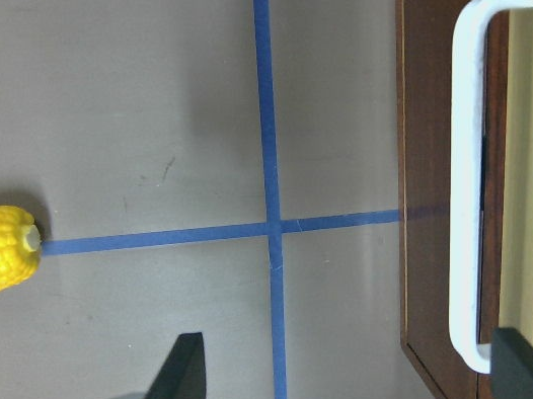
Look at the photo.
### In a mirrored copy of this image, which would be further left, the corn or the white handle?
the white handle

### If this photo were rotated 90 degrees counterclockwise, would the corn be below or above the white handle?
below

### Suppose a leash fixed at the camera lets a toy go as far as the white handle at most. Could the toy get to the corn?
no

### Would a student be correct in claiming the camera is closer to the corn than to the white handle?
no

